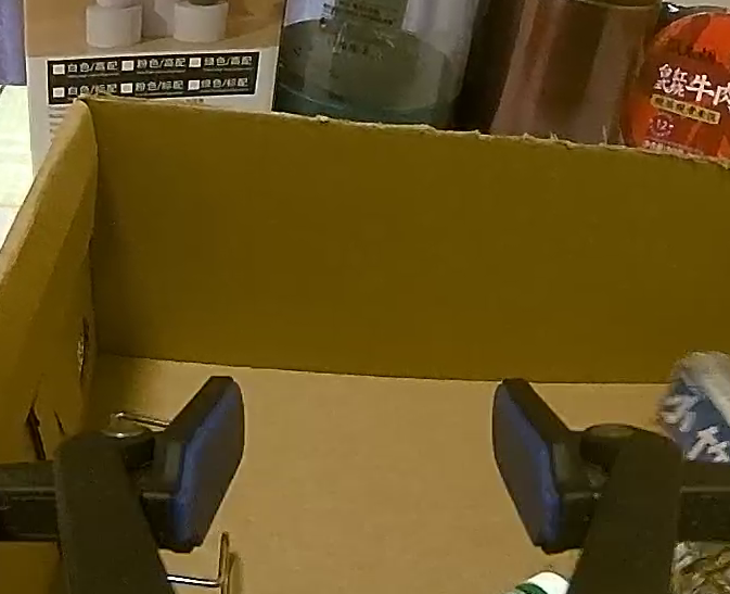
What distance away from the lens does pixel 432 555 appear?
0.984 ft

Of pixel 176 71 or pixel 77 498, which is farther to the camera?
pixel 176 71

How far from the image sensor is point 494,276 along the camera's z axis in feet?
1.077

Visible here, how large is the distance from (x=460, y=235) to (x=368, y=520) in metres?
0.117

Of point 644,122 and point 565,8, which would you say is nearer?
point 565,8

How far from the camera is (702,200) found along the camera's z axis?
31.0 cm

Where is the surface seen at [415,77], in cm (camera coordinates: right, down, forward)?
(2.8, -12.1, 43.9)

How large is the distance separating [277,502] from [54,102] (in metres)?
0.222

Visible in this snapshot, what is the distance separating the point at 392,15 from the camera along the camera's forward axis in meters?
0.409

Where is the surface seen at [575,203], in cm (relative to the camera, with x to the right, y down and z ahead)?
(8.2, -3.5, 30.7)

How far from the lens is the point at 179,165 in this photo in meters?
0.285

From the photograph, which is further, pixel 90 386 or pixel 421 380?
pixel 421 380

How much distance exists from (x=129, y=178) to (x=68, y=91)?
0.393 ft

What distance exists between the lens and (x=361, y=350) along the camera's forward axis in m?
0.352

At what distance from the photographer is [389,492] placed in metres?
0.318

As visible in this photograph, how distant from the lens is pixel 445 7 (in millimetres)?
422

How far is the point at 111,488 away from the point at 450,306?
10.16 inches

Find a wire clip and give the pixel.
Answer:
(217, 586)
